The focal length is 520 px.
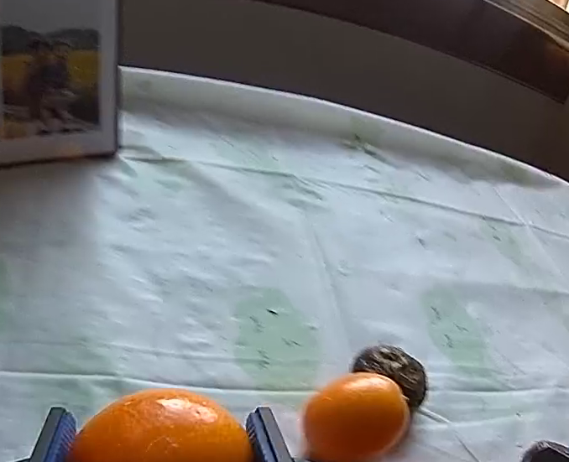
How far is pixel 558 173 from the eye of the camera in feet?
2.99

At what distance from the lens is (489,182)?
52.5 cm

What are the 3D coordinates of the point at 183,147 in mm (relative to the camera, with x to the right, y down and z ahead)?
(-73, -62, 374)

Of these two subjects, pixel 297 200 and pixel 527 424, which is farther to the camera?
pixel 297 200

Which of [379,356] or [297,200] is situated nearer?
[379,356]

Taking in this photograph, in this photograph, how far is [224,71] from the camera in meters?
0.71

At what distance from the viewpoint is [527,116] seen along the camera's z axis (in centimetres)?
87.8

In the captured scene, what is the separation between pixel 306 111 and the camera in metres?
0.46

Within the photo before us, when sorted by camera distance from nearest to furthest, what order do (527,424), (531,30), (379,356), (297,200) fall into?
1. (379,356)
2. (527,424)
3. (297,200)
4. (531,30)

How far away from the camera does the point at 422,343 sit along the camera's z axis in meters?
0.29

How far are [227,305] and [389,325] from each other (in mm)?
95

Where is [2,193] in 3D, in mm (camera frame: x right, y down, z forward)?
(-167, -26, 278)

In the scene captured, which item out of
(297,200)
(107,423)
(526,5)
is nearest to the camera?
(107,423)

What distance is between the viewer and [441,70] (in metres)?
0.79

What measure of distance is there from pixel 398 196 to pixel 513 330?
0.475ft

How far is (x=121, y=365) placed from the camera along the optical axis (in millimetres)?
209

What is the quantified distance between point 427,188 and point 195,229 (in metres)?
0.24

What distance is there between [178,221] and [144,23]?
0.46 metres

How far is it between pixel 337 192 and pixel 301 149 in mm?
59

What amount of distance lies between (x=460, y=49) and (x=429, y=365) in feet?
2.21

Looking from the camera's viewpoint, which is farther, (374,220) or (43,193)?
(374,220)

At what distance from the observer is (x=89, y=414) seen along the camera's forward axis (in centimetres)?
18.4

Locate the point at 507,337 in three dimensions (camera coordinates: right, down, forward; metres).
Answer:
(0.153, 0.065, 0.319)
